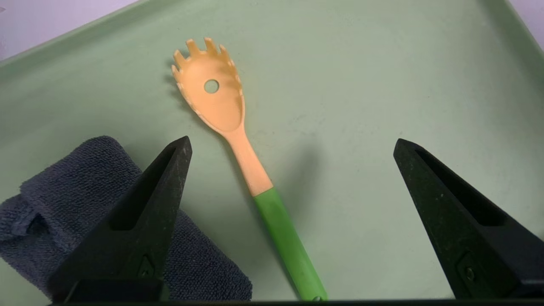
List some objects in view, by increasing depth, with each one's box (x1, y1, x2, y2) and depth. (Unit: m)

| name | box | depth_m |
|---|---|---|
| dark blue towel | [0, 136, 252, 300] | 0.114 |
| green tray | [0, 0, 544, 300] | 0.185 |

